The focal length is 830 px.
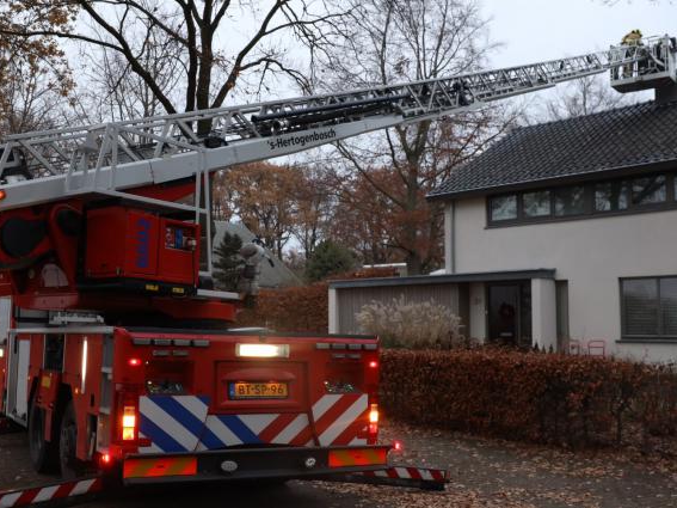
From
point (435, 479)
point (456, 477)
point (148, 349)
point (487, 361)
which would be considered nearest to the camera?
point (148, 349)

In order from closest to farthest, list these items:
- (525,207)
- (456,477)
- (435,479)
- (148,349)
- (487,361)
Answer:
1. (148,349)
2. (435,479)
3. (456,477)
4. (487,361)
5. (525,207)

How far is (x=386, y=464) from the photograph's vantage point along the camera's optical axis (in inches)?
290

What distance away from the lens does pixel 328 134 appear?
40.0ft

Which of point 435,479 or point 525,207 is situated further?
point 525,207

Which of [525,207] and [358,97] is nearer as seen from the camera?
[358,97]

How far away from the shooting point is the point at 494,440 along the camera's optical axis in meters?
11.3

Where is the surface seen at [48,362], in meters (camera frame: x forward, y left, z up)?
(8.49, 3.03, -1.14)

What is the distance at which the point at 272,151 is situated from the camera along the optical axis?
10967mm

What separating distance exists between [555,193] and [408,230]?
16036 mm

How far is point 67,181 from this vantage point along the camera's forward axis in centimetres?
797

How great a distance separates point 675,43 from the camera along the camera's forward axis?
22368mm

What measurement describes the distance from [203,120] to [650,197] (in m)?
11.9

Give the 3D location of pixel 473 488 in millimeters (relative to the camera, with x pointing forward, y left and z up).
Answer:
(8828, -1417, -2466)

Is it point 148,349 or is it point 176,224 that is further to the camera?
point 176,224

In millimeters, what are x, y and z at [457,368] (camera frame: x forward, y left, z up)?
(11731, -1668, -1607)

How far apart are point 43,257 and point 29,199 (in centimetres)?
61

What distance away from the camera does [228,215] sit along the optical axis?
55.1m

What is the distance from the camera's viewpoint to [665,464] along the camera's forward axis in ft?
31.2

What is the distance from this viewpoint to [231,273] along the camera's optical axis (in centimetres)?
3504

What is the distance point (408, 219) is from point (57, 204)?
27465mm

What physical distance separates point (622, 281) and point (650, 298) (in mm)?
742

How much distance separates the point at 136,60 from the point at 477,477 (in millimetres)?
13119
